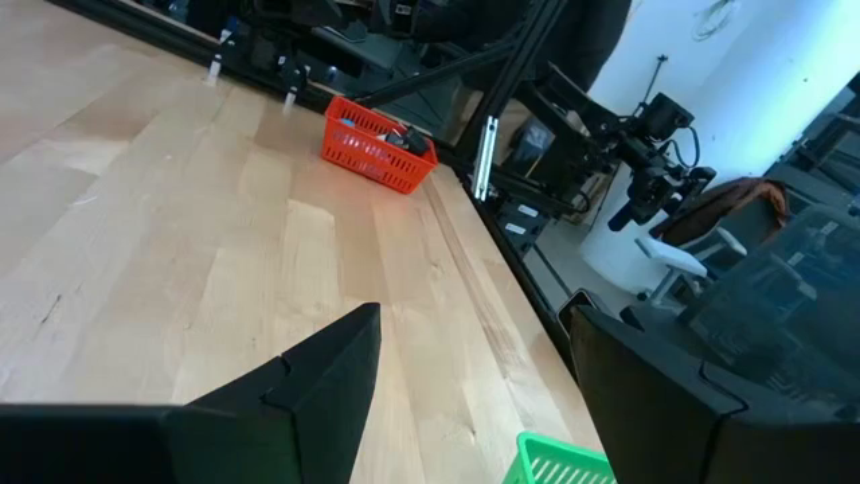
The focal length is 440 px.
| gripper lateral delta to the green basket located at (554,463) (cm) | right 6 |
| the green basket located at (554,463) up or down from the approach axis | down |
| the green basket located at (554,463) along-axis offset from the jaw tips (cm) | 9 |
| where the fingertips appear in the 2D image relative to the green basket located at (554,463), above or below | above |
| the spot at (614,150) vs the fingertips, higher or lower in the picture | higher |
